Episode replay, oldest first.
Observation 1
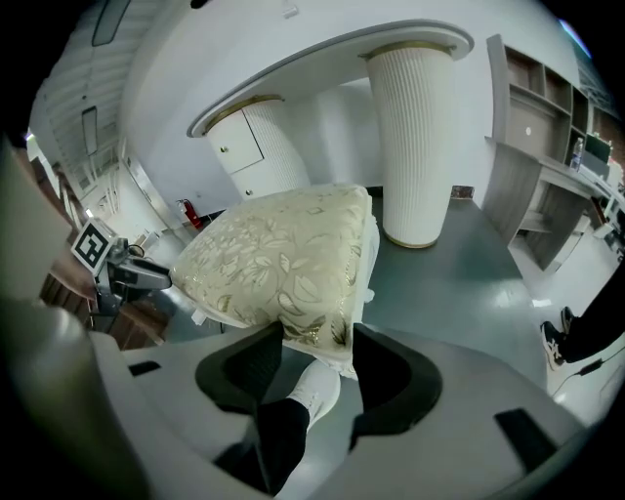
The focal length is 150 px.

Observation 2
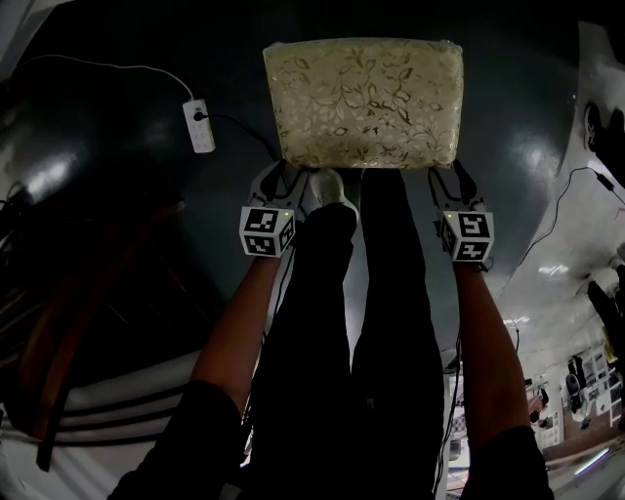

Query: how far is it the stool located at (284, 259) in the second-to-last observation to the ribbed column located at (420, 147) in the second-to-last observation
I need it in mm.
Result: About 455 millimetres.
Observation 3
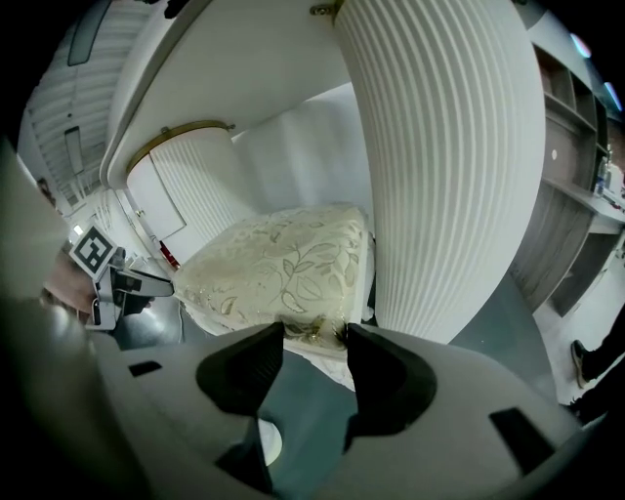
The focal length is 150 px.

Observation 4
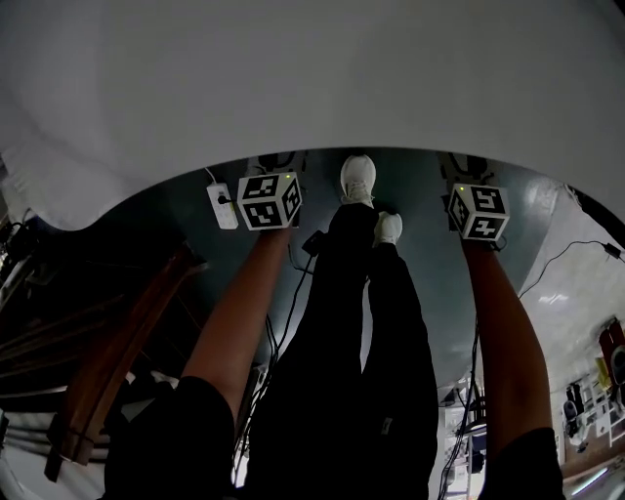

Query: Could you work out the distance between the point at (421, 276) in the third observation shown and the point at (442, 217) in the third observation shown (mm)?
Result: That's roughly 94 millimetres.
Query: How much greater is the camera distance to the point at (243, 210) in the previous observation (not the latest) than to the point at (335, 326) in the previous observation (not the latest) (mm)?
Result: It's 367 millimetres farther away.
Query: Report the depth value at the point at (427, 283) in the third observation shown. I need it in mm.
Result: I'd estimate 186 millimetres.
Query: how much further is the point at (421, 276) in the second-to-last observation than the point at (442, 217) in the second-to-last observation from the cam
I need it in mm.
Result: The point at (421, 276) in the second-to-last observation is farther by 55 millimetres.
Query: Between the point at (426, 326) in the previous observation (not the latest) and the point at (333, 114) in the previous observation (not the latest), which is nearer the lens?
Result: That's the point at (426, 326) in the previous observation (not the latest).
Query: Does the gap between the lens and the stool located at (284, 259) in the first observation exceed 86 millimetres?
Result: Yes
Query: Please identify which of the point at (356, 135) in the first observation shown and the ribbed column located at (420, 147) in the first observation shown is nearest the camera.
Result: The ribbed column located at (420, 147) in the first observation shown is in front.
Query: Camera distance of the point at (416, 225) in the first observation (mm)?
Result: Roughly 471 millimetres.
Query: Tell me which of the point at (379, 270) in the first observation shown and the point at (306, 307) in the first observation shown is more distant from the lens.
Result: That would be the point at (379, 270) in the first observation shown.
